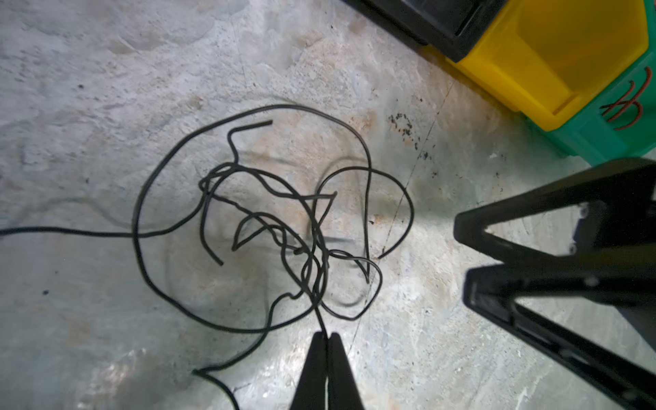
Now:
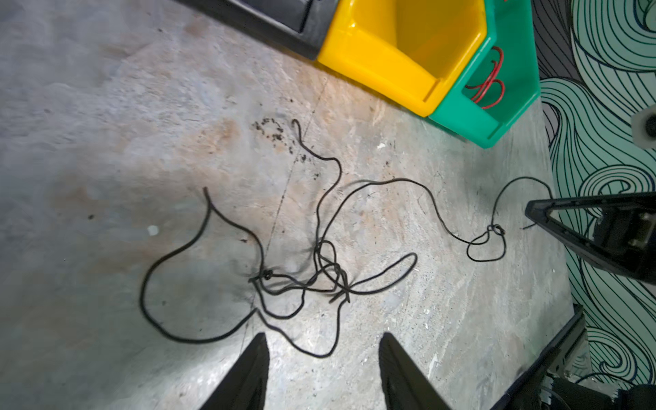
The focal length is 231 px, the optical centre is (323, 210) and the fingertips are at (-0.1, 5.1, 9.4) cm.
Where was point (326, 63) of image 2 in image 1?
[467, 66]
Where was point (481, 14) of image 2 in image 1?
[644, 28]
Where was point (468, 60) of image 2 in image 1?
[620, 75]
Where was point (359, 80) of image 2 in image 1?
[490, 87]
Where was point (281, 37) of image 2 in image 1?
[437, 38]
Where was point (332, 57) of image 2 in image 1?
[477, 61]
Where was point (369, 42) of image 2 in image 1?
[519, 49]
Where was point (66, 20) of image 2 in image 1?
[274, 14]
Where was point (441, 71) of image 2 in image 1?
[580, 85]
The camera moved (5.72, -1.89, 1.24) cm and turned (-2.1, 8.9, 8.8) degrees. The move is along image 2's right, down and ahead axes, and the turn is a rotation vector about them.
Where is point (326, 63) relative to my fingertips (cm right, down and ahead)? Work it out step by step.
Same point in image 1: (467, 66)
Lens distortion: small
Without the rotation = (467, 66) rotated by (2.1, -8.9, -8.8) degrees = (402, 48)
Parallax in x = 402 − 326 = 76 px
Pixels from centre = 402 − 323 = 79 px
Depth = (focal length × move right − pixels from centre × move ahead) ÷ parallax = (231 × 5.72 − 79 × 1.24) ÷ 76 = (1321.32 − 97.96) ÷ 76 = 1223.36 ÷ 76 = 16.1 cm
Right of the camera ≈ 0.2 cm
Down from the camera ≈ -9.6 cm
From the fingertips = (right, down, depth) − fingertips = (0.2, -9.6, 16.1) − (-0.1, 5.1, 9.4) = (0.3, -14.7, 6.7) cm
Is that point where the fingertips would close? no
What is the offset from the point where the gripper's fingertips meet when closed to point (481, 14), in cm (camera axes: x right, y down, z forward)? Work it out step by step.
Same point in image 1: (644, 28)
Lens distortion: small, but non-square pixels can throw off triangulation
Depth by eye ≈ 17.7 cm
Right of the camera ≈ 12.2 cm
Down from the camera ≈ -14.1 cm
From the fingertips = (right, down, depth) − fingertips = (12.2, -14.1, 17.7) − (-0.1, 5.1, 9.4) = (12.3, -19.2, 8.3) cm
Is that point where the fingertips would close? no
